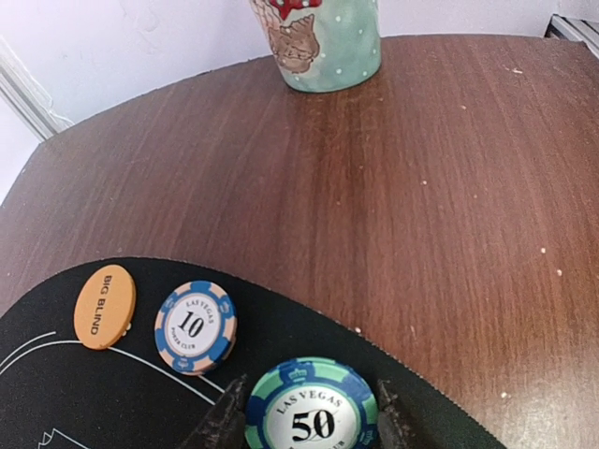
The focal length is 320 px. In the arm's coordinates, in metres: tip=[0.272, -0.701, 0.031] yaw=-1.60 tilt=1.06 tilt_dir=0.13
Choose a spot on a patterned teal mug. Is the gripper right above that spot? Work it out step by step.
Patterned teal mug: pixel (318, 42)
Going straight down, the gripper lands at: (311, 397)
Error right in the image ≈ 0.013 m
Error up in the image ≈ 0.177 m
Image right, in the arm's axes = (cos(yaw), sin(yaw)) = (cos(-1.60), sin(-1.60)) = (-0.029, -1.000)
Image up, in the arm's axes = (-sin(yaw), cos(yaw)) = (1.000, -0.029)
Move = error right × image right + error up × image up = 0.013 × (-0.029, -1.000) + 0.177 × (1.000, -0.029) = (0.177, -0.018) m
New position = tip + move = (0.272, -0.701) + (0.177, -0.018) = (0.449, -0.719) m
Distance to move = √(0.177² + (-0.018)²) = 0.178 m
Lined up (within 0.02 m)? 0.178 ≥ 0.02, so no
